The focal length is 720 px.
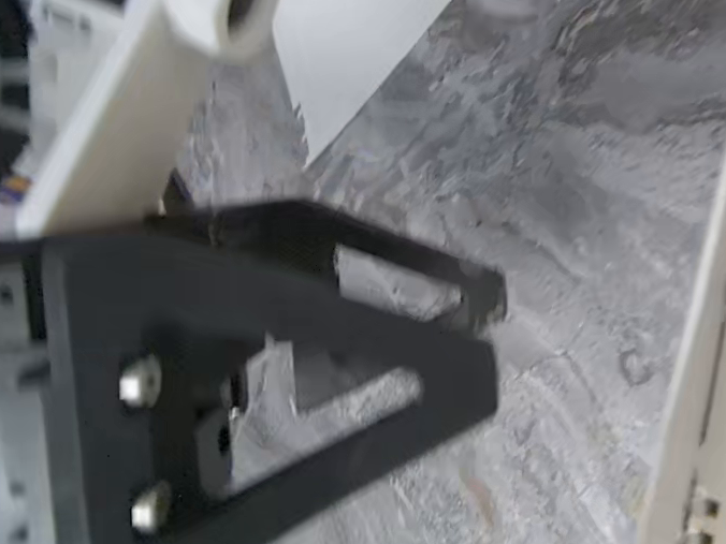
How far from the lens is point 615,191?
265mm

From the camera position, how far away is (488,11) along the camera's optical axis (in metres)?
0.341

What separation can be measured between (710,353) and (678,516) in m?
0.051

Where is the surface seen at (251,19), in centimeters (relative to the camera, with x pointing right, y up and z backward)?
(-2.4, 5.5, -17.5)

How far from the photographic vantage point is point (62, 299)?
143mm

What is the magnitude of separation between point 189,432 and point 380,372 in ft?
0.124

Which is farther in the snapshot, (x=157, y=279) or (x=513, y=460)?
(x=513, y=460)

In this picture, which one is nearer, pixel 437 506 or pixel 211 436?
pixel 211 436

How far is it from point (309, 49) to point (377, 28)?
0.073m

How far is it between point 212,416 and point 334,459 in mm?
26

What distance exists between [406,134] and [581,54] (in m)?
0.115

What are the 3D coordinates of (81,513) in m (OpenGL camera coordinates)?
(-0.047, -0.039, -0.144)

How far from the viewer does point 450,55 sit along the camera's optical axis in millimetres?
360

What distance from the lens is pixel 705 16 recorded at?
24.1 cm

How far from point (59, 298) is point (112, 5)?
66mm

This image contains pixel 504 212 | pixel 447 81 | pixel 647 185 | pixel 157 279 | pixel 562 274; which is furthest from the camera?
pixel 447 81

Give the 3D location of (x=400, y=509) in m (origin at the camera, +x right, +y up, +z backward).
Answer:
(0.020, -0.100, -0.344)

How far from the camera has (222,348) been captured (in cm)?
16.1

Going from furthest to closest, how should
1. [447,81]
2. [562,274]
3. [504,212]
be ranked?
[447,81] > [504,212] > [562,274]

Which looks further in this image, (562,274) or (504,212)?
(504,212)

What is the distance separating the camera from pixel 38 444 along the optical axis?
14.9cm

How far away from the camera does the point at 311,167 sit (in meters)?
0.453

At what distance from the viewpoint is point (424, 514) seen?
1.084ft
